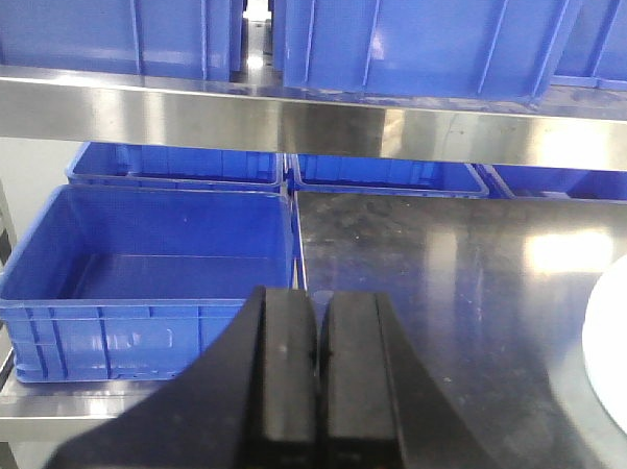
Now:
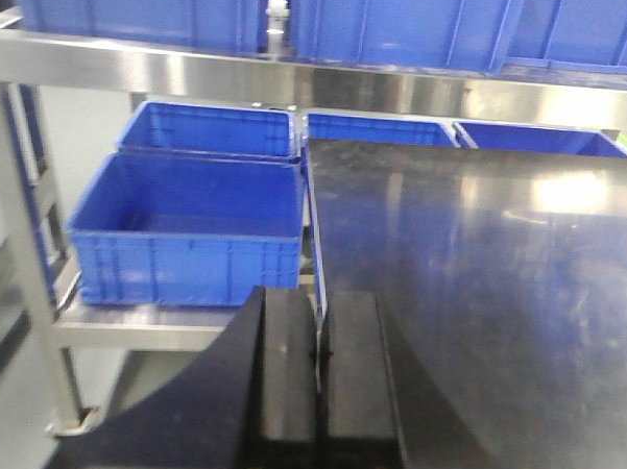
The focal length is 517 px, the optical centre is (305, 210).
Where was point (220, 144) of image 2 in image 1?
[194, 163]
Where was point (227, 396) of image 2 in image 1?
on the gripper
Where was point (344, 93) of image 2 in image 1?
[347, 136]
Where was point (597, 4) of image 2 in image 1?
out of view
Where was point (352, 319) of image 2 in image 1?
on the gripper
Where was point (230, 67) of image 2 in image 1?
[190, 103]
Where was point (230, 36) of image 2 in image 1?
[190, 59]
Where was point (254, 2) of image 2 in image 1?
[222, 13]
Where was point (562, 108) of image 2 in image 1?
out of view
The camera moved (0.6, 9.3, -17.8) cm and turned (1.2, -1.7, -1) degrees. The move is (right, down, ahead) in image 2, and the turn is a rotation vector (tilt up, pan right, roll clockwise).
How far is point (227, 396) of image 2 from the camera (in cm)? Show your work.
Match in image 1: it moves with the camera, so can't triangulate
Depth ≈ 7.7 cm
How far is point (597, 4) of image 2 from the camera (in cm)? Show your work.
Match in image 1: out of view, so can't triangulate
Depth ≈ 79.8 cm
